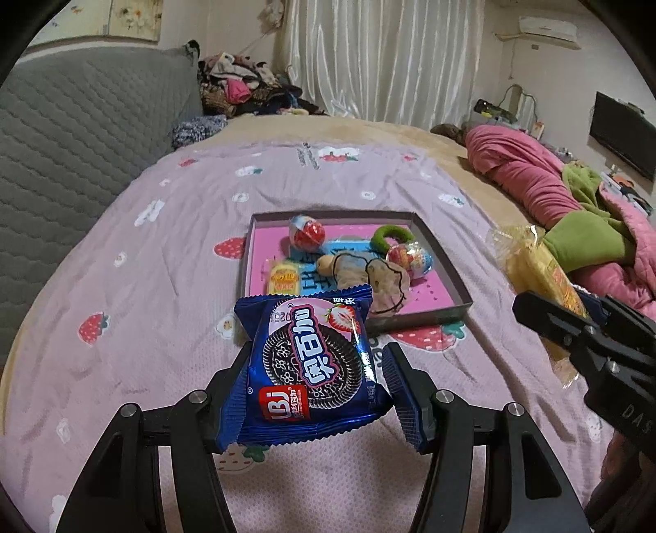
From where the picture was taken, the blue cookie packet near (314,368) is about 9.6 centimeters away.
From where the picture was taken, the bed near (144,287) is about 31.1 centimeters away.
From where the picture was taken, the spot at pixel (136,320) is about 27.0 centimeters away.
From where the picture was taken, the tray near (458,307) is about 30.4 centimeters away.
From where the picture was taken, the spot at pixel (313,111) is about 181.0 centimeters away.
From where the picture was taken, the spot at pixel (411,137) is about 113.3 centimeters away.
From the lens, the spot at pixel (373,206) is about 50.3 centimeters away.
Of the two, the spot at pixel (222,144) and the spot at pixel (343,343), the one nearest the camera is the spot at pixel (343,343).
